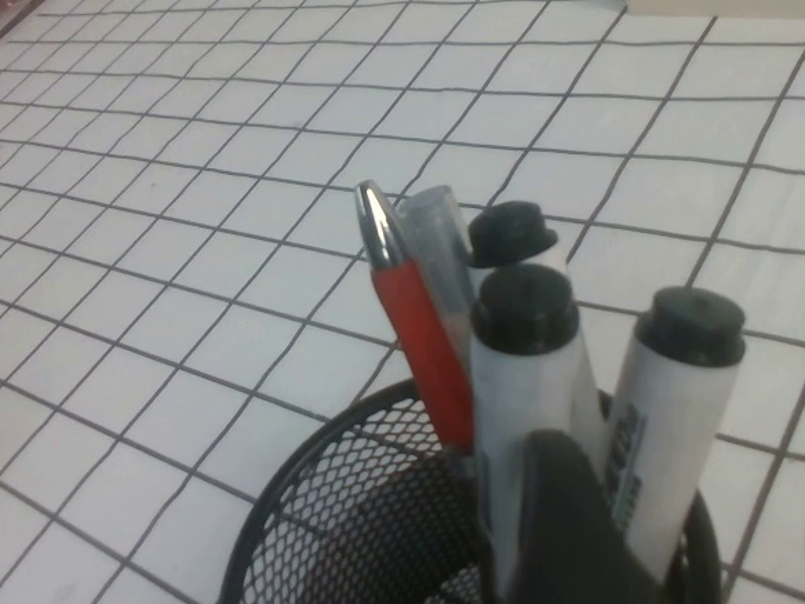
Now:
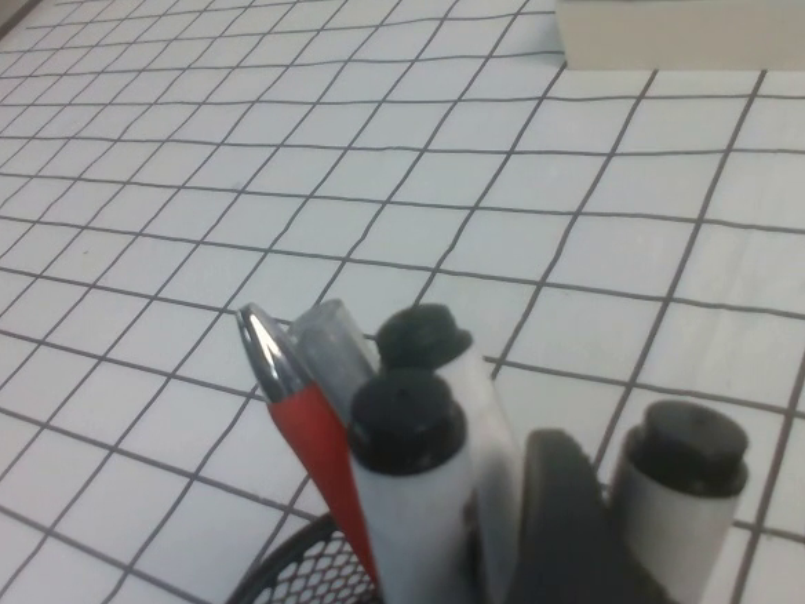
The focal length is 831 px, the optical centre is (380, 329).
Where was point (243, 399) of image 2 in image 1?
[299, 324]
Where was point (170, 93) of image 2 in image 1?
[234, 32]
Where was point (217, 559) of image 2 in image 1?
[273, 465]
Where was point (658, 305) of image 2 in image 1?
[702, 245]
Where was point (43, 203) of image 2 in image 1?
[112, 137]
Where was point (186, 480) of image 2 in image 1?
[246, 396]
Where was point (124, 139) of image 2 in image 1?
[190, 77]
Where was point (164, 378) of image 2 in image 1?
[226, 304]
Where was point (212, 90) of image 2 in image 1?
[275, 30]
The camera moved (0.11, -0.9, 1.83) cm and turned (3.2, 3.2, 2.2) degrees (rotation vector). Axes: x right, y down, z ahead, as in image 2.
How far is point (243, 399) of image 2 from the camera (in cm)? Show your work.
Same point in image 1: (299, 324)
Lens distortion: small
Corrected for the turn = (299, 324) rotated by (-3.2, -3.2, -2.2) degrees = (252, 375)
Shift in y = 375 - 399 = -24 px
Pixels from centre = 375 - 329 = 46 px
Depth = (focal length * move down - pixels from centre * move ahead) / shift = (831 * (-0.9) - 46 * 1.83) / (-24) = (-747.9 - 84.18) / (-24) = -832.08 / (-24) = 34.7 cm
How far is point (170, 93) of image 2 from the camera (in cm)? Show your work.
Same point in image 1: (234, 32)
Lens distortion: small
Corrected for the turn = (234, 32) rotated by (-3.2, -3.2, -2.2) degrees = (178, 87)
Shift in x = 178 - 170 = 8 px, too small to triangulate
Depth by eye ~ 58.5 cm
